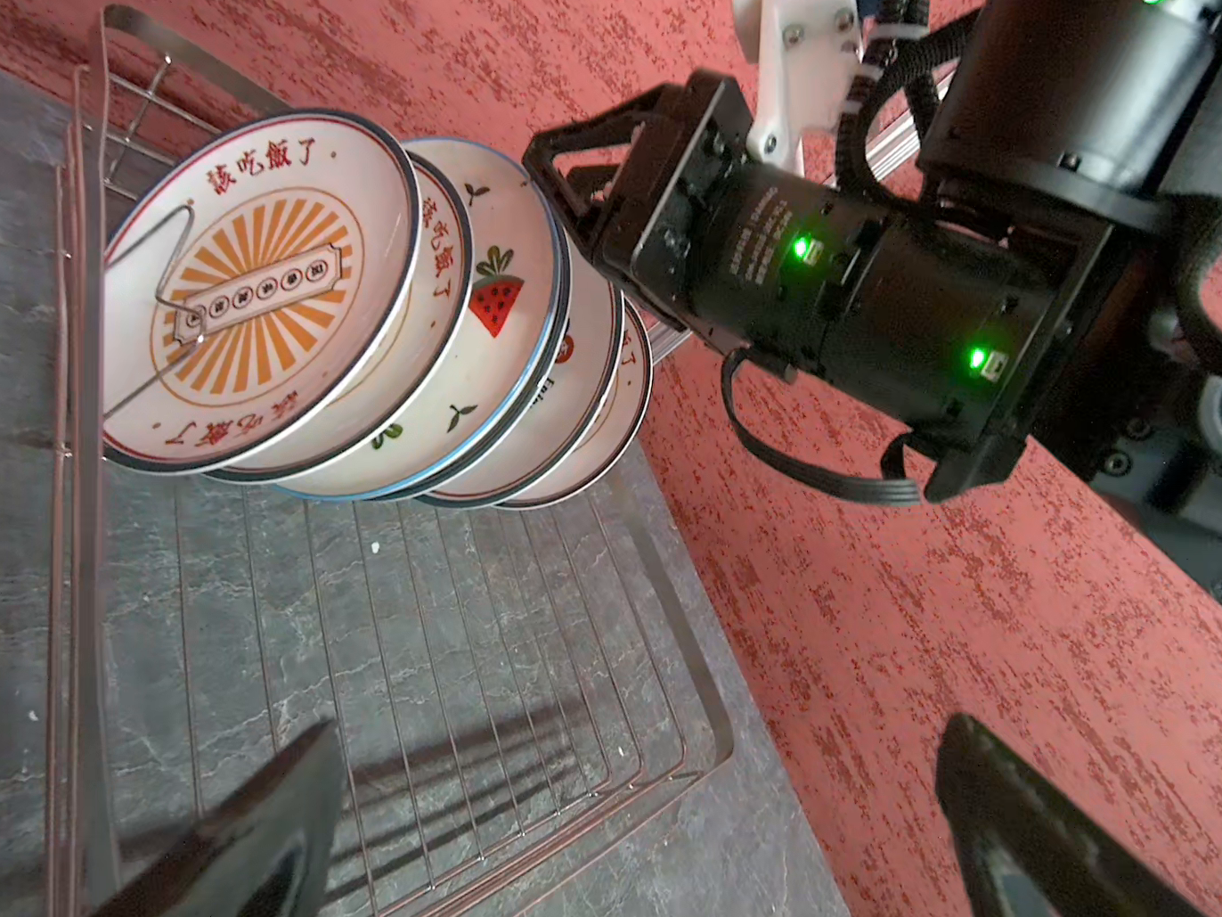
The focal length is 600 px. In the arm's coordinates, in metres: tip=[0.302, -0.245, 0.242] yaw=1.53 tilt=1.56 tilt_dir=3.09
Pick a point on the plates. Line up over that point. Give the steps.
Plates: pixel (498, 294)
Where the gripper would land: below the picture
Gap right in the picture ≈ -0.042 m
Gap up in the picture ≈ 0.248 m
Picture right, in the arm's axes = (cos(yaw), sin(yaw)) = (cos(1.53), sin(1.53)) = (0.041, 0.999)
Picture up, in the arm's axes = (-sin(yaw), cos(yaw)) = (-0.999, 0.041)
Move = gap right * picture right + gap up * picture up = -0.042 * (0.041, 0.999) + 0.248 * (-0.999, 0.041) = (-0.249, -0.032) m
New position = tip + move = (0.302, -0.245) + (-0.249, -0.032) = (0.053, -0.277) m
Length of the move = sqrt((-0.249)^2 + (-0.032)^2) = 0.251 m
Lined up before the move (within 0.02 m)? 0.251 >= 0.02, so no
